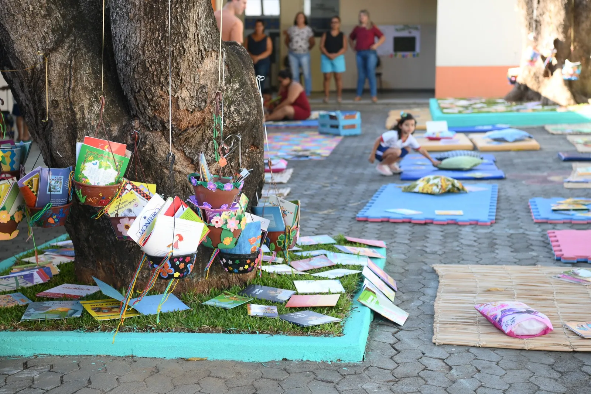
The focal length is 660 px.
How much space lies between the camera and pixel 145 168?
160 inches

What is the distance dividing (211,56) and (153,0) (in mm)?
461

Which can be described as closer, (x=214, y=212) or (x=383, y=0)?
(x=214, y=212)

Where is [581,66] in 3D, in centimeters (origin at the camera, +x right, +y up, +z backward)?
(564, 258, -1298)

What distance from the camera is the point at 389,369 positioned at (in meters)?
3.55

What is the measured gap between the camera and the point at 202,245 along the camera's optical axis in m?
4.19

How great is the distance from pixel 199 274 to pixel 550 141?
27.1 feet

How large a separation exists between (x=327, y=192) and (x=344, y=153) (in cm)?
269

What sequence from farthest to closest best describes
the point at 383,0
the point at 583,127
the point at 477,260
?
the point at 383,0, the point at 583,127, the point at 477,260

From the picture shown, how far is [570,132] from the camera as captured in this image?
1143cm

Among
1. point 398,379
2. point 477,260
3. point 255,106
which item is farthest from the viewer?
point 477,260

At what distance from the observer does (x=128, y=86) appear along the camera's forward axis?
388 centimetres

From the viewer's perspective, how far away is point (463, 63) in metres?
16.3

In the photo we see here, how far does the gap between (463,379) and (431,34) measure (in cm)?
1691

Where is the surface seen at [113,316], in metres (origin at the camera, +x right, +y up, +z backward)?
(-1.09, -0.71, -3.94)

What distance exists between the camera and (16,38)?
12.8ft

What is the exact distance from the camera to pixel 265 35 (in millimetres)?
15297

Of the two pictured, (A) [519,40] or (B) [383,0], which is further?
(B) [383,0]

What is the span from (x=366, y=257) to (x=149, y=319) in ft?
6.09

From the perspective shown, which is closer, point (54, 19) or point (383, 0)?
point (54, 19)

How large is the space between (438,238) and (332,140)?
5.95 metres

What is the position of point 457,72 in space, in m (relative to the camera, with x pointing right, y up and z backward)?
(4.05, 3.11, -16.44)

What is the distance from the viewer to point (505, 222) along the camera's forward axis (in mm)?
6391
